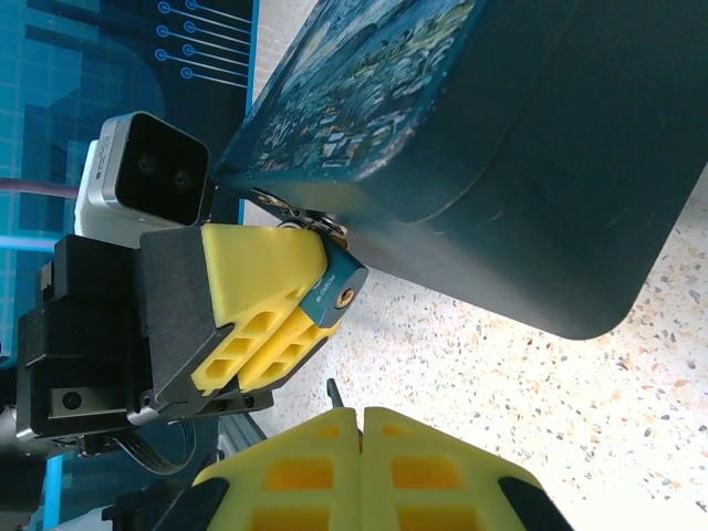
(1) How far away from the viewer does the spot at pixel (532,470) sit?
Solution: Looks like 17.8 centimeters.
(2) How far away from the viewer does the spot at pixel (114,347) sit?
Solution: Looks like 15.2 centimeters.
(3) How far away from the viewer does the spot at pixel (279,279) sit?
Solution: Looks like 13.4 centimeters.
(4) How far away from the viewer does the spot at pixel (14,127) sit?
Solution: Looks like 59.0 centimeters.
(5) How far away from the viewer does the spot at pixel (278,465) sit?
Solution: Looks like 7.1 centimeters.
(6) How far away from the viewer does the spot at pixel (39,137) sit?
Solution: Looks like 60.3 centimeters.
